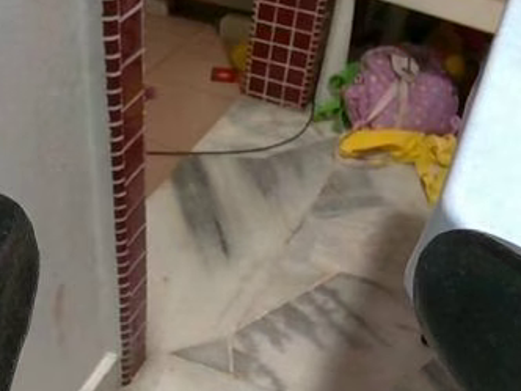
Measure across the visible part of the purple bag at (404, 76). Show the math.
Actual size ≈ 19.2 cm
Edges: (401, 128), (407, 47)
Apparent size = √((407 - 401)² + (128 - 47)²) = 81 px
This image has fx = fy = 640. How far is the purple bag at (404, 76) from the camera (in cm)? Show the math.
Distance = focal length · actual size / apparent size = 640 · 19.2 / 81 = 151.7 cm
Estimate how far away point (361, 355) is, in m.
1.06
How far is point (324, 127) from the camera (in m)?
1.54
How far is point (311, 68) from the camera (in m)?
1.52
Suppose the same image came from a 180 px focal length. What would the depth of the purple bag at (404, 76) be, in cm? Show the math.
Distance = focal length · actual size / apparent size = 180 · 19.2 / 81 = 42.7 cm
